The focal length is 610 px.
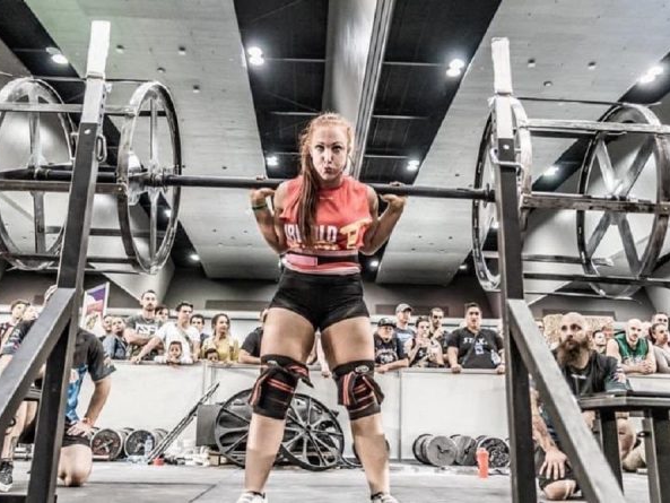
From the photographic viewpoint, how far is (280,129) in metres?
10.4

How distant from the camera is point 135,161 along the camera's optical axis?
92.7 inches

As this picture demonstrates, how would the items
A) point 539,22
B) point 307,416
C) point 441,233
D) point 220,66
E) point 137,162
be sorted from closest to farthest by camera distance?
1. point 137,162
2. point 307,416
3. point 539,22
4. point 220,66
5. point 441,233

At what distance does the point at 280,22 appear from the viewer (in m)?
7.67

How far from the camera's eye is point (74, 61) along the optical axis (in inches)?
313

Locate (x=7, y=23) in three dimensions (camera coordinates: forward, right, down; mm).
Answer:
(7862, -4265, -2970)

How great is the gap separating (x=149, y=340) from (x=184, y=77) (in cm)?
355

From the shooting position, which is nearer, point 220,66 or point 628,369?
point 628,369

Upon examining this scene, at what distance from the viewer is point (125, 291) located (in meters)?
16.2

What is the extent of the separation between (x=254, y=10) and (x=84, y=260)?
6456 mm

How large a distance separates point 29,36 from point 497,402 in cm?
756

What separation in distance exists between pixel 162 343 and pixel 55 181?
5.29m

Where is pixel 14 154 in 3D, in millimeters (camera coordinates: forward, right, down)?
(8850, -4701, -1423)

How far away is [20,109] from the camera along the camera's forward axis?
196cm

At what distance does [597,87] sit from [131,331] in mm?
6667

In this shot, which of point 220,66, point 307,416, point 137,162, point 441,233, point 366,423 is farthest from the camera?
point 441,233

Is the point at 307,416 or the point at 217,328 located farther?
the point at 217,328

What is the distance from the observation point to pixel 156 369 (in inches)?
249

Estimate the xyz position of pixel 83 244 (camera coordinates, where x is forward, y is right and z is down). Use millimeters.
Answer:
(1684, -702, -19)

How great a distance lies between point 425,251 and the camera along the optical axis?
14.5 m

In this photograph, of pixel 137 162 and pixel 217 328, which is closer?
pixel 137 162

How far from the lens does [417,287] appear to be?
58.3 feet

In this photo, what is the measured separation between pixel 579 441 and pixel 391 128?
750 centimetres
